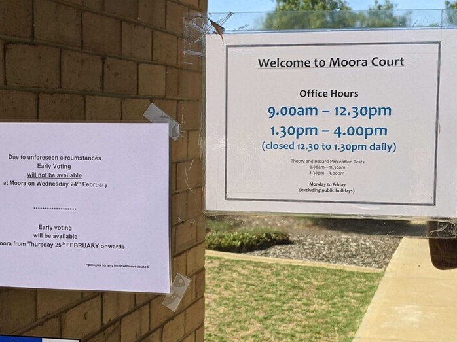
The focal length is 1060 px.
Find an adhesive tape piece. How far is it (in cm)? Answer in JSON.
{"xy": [177, 292], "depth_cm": 130.7}
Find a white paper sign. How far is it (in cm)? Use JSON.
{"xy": [335, 122], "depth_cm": 120.9}
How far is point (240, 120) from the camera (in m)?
1.232
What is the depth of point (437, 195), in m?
1.206
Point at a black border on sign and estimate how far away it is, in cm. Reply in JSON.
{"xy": [356, 43], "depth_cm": 120.6}
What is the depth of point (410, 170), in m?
1.204
